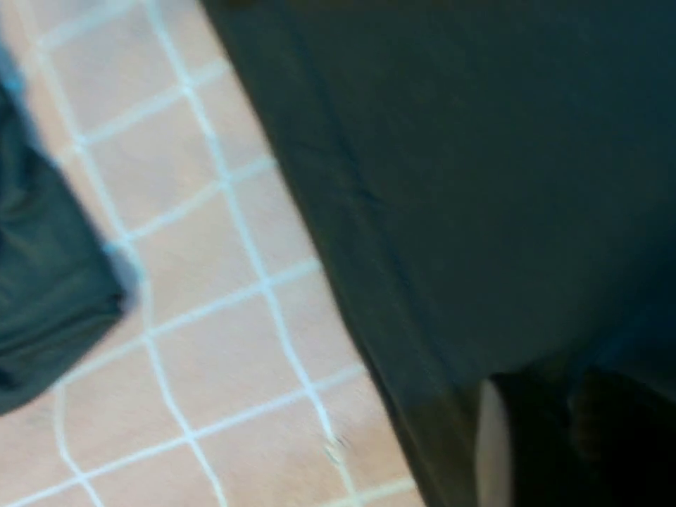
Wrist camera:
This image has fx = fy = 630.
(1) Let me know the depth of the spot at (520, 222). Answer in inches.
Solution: Around 7 inches
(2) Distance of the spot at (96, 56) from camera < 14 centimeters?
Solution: Nope
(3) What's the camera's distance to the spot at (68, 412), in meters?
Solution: Around 0.24 meters
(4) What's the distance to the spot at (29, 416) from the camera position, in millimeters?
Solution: Around 244 millimeters
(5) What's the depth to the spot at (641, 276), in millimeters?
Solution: Around 181 millimeters
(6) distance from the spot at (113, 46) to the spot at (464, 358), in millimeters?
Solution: Around 168 millimeters
